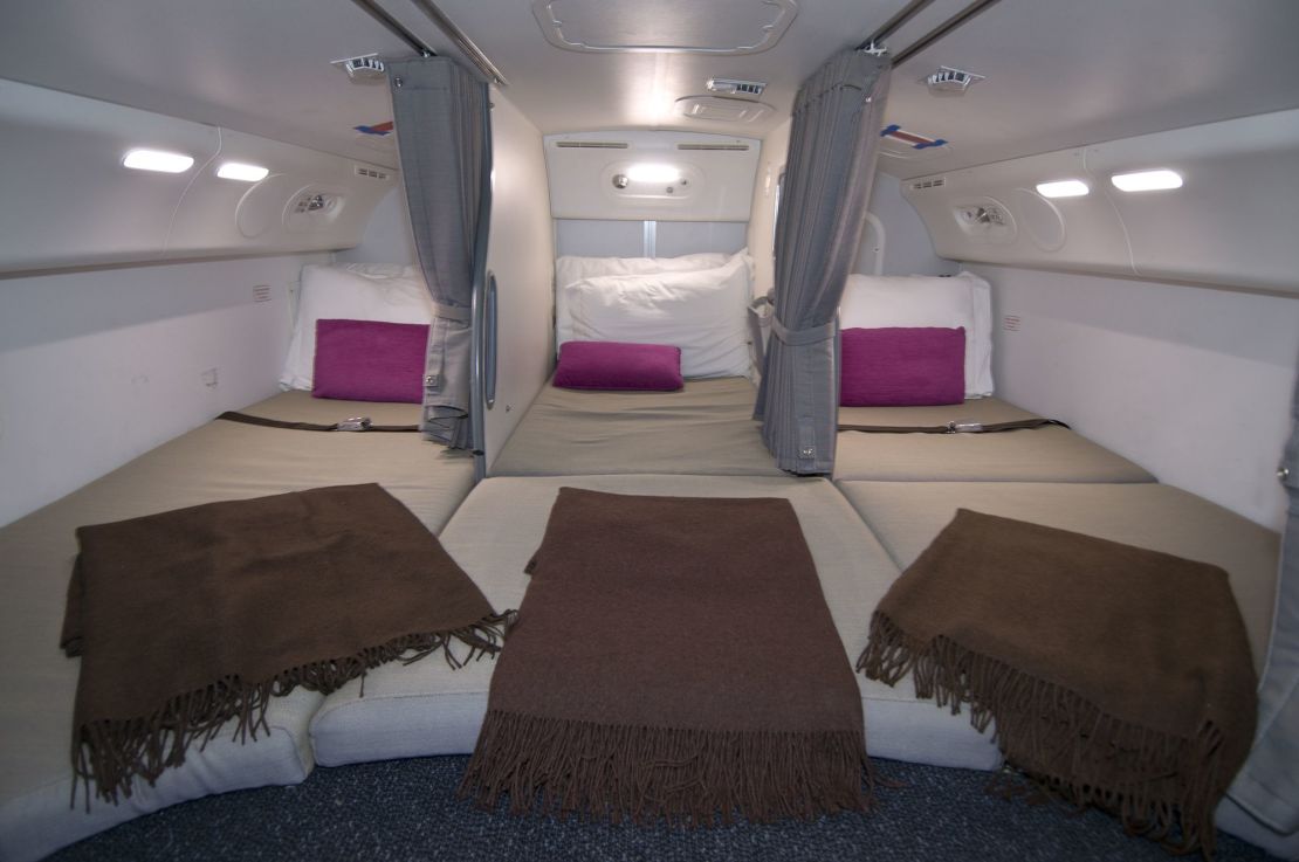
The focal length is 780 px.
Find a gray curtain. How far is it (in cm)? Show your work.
Pixel: (819, 253)
Endpoints: (789, 468), (851, 50)
Size in the image = √((851 − 789)² + (468 − 50)²) = 423 px
Real size ≈ 87.4 cm
Depth = focal length × real size ÷ size in the image = 780 × 87.4 ÷ 423 = 161.2 cm
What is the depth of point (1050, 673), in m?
1.027
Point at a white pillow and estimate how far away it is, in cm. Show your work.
Pixel: (620, 268)
Endpoints: (555, 294), (747, 249)
Size in the image = √((747 − 555)² + (294 − 249)²) = 197 px
Real size ≈ 65.4 cm
Depth = focal length × real size ÷ size in the image = 780 × 65.4 ÷ 197 = 258.9 cm
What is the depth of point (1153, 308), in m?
1.723
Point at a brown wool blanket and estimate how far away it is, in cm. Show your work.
Pixel: (249, 616)
Endpoints: (82, 671), (445, 554)
Size in the image = √((445 − 82)² + (671 − 554)²) = 381 px
Real size ≈ 54.7 cm
Depth = focal length × real size ÷ size in the image = 780 × 54.7 ÷ 381 = 112.0 cm
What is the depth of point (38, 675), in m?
1.013
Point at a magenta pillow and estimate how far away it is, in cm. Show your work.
Pixel: (618, 366)
Endpoints: (558, 365), (680, 367)
Size in the image = √((680 − 558)² + (367 − 365)²) = 122 px
Real size ≈ 35.2 cm
Depth = focal length × real size ÷ size in the image = 780 × 35.2 ÷ 122 = 225.0 cm
